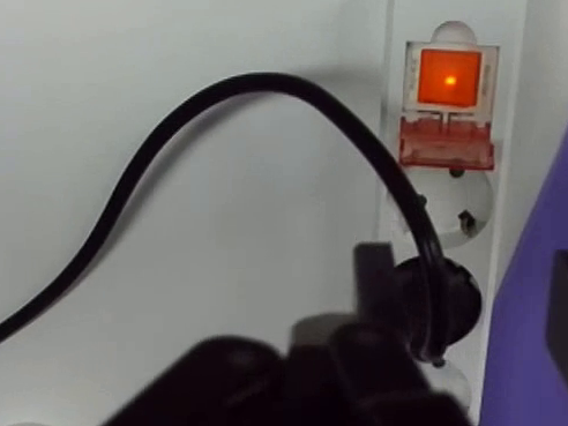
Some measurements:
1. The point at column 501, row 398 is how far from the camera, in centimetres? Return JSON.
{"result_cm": 38.4}
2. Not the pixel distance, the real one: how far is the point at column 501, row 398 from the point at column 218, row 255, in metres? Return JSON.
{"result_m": 0.145}
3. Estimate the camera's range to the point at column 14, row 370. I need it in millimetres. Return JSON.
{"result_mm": 414}
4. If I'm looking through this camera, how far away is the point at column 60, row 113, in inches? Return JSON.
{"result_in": 14.4}
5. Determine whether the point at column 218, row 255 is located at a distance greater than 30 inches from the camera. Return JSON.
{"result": false}
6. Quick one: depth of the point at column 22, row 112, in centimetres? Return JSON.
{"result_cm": 36.9}
